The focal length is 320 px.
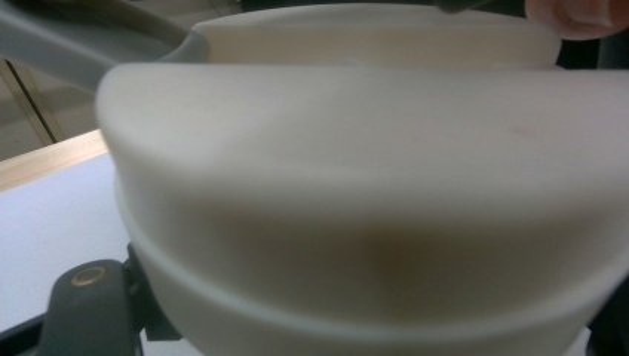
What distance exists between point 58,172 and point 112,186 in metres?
0.05

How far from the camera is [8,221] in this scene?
0.617 ft

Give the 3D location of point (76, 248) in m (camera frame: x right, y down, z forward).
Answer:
(-0.127, 0.037, 0.170)

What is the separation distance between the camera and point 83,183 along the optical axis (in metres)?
0.22

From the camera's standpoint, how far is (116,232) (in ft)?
0.59

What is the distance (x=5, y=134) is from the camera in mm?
1044

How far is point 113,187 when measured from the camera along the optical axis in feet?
0.68

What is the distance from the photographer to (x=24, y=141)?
109.2cm

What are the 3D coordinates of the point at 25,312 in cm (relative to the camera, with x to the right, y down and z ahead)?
(-12.6, 5.9, 14.0)

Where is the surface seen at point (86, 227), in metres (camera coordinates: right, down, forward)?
(-0.130, 0.028, 0.183)

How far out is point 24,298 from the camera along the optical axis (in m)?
0.15

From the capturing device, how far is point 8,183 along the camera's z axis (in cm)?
25.9

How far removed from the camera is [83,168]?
234mm
